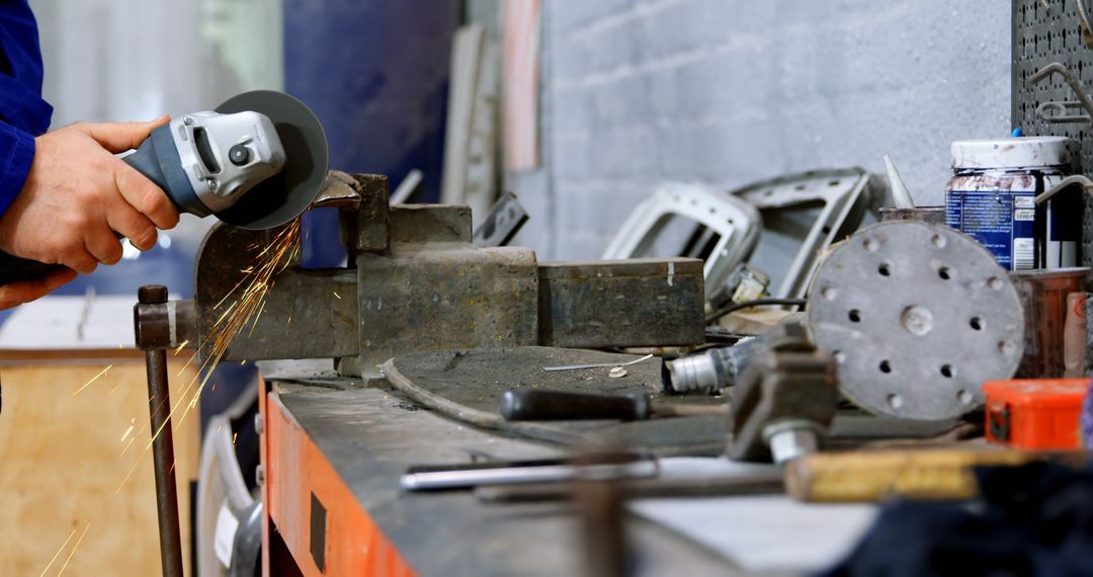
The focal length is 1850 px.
The Euclidean distance from the paint can located at (1012, 200) to the round metal disc located at (915, 319) measures 0.3 meters.
The spot at pixel (919, 109) is at a depth of 2.0 meters.
The distance between the lens and the vise jaw is 1.6 meters.
In camera coordinates, the paint can located at (1012, 200) has a depth of 1.5 meters.
From where the picture was taken, the round metal disc located at (915, 319) is about 1.3 meters away.
